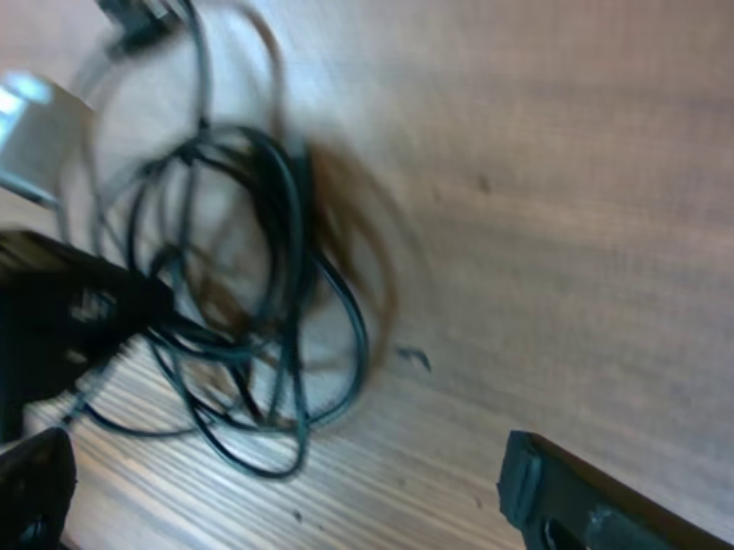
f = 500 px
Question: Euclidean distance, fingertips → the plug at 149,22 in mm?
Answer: 264 millimetres

